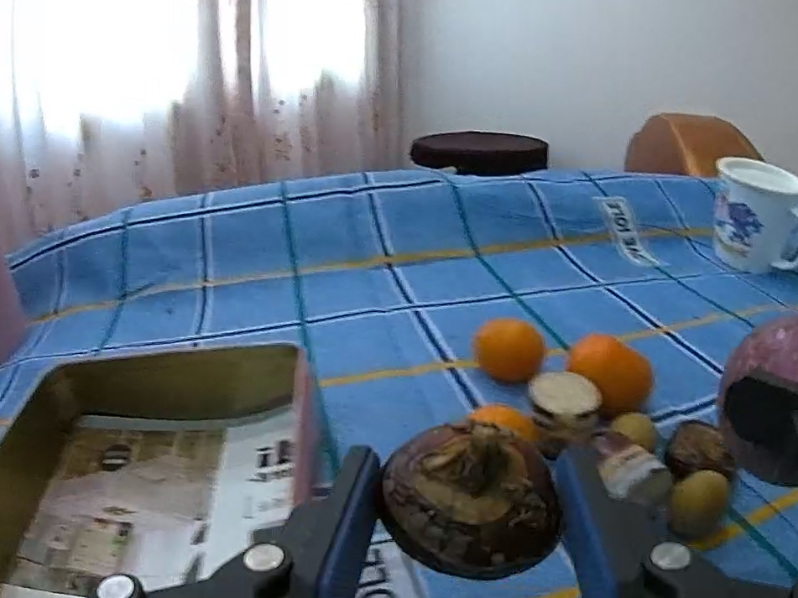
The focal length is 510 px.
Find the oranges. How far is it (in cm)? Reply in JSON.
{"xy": [609, 371], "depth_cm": 24.5}
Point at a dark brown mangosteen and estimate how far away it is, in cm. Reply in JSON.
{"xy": [472, 506], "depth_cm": 10.0}
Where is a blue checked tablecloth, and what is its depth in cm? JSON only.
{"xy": [349, 294], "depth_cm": 37.8}
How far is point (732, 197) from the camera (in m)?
0.432
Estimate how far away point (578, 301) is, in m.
0.376
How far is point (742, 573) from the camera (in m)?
0.168
